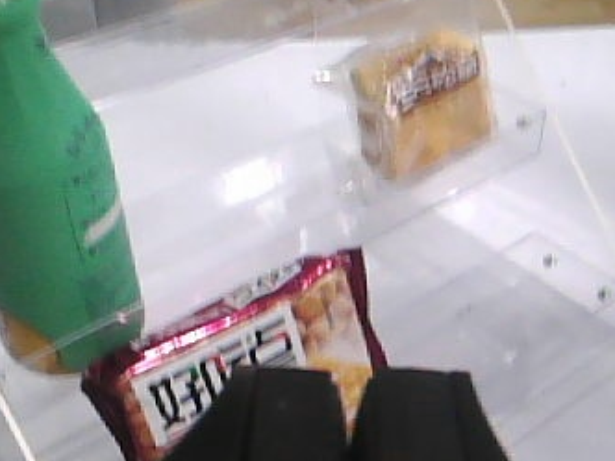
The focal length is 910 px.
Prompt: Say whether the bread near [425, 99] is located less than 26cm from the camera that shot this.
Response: No.

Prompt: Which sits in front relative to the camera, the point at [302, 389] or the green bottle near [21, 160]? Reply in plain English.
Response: Should be the point at [302, 389].

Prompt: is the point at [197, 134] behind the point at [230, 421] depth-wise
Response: Yes.

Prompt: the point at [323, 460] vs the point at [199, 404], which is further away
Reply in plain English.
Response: That's the point at [199, 404].

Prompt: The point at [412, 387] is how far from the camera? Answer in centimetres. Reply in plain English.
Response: Looks like 10.8cm.

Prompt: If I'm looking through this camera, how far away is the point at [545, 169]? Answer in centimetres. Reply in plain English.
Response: It's 71.3cm away.

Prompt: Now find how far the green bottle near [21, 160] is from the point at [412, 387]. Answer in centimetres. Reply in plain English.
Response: They're about 27.5cm apart.

